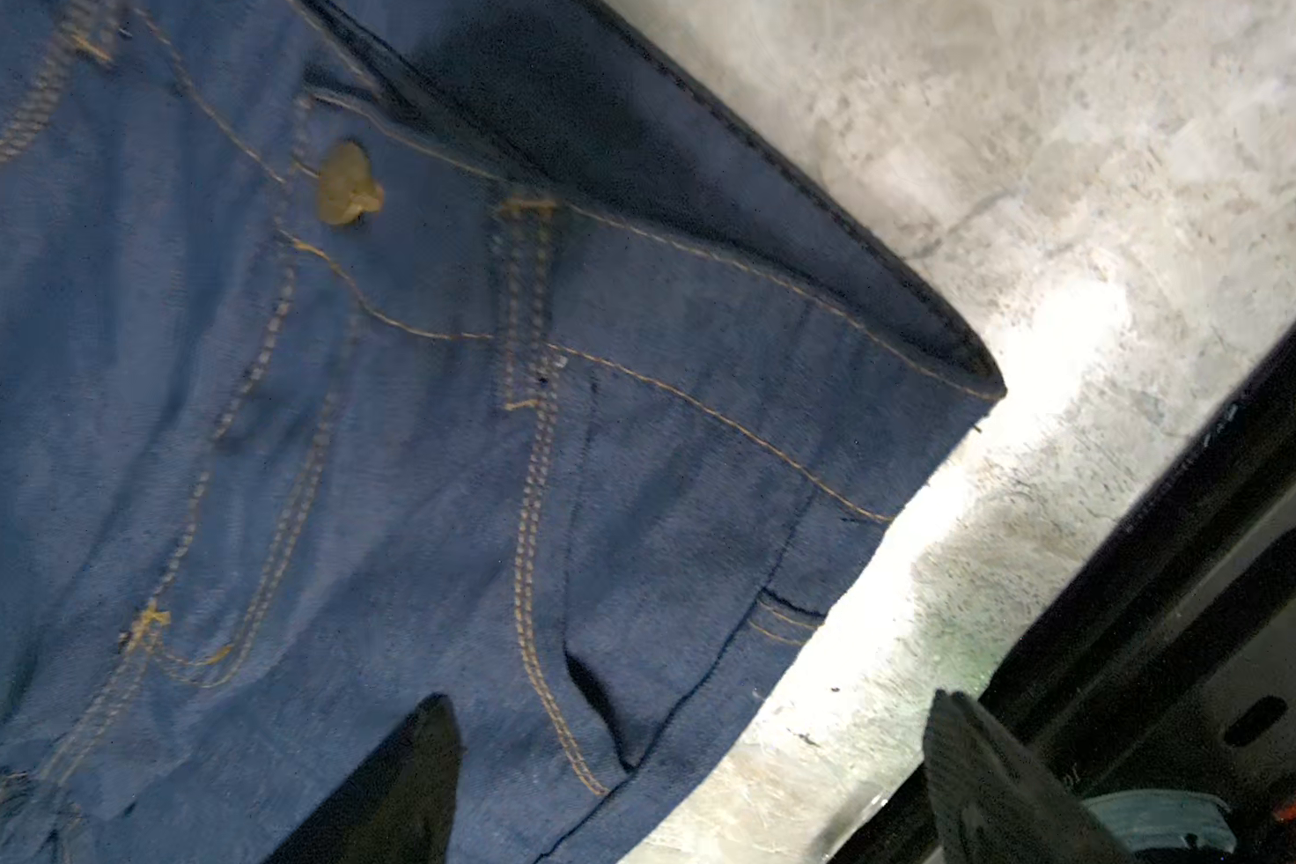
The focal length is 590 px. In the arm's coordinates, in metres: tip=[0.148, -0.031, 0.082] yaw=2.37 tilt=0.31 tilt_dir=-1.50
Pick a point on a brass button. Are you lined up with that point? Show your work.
Brass button: at (347, 191)
Where the gripper would land: (744, 511)
Gap right in the image ~ -0.111 m
Gap up in the image ~ 0.080 m
Image right, in the arm's axes = (cos(yaw), sin(yaw)) = (cos(2.37), sin(2.37)) = (-0.717, 0.697)
Image up, in the arm's axes = (-sin(yaw), cos(yaw)) = (-0.697, -0.717)
Move = gap right * image right + gap up * image up = -0.111 * (-0.717, 0.697) + 0.080 * (-0.697, -0.717) = (0.024, -0.135) m
Goal = tip + move = (0.148, -0.031) + (0.024, -0.135) = (0.172, -0.166) m
Length of the move = sqrt(0.024**2 + (-0.135)**2) = 0.137 m
Lined up (within 0.02 m)? 0.137 >= 0.02, so no
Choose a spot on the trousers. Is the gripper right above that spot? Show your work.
Trousers: at (253, 474)
Where the gripper would land: (744, 511)
Gap right in the image ~ -0.158 m
Gap up in the image ~ -0.002 m
Image right, in the arm's axes = (cos(yaw), sin(yaw)) = (cos(2.37), sin(2.37)) = (-0.717, 0.697)
Image up, in the arm's axes = (-sin(yaw), cos(yaw)) = (-0.697, -0.717)
Move = gap right * image right + gap up * image up = -0.158 * (-0.717, 0.697) + (-0.002) * (-0.697, -0.717) = (0.115, -0.109) m
Goal = tip + move = (0.148, -0.031) + (0.115, -0.109) = (0.263, -0.140) m
Length of the move = sqrt(0.115**2 + (-0.109)**2) = 0.158 m
Lined up (within 0.02 m)? 0.158 >= 0.02, so no
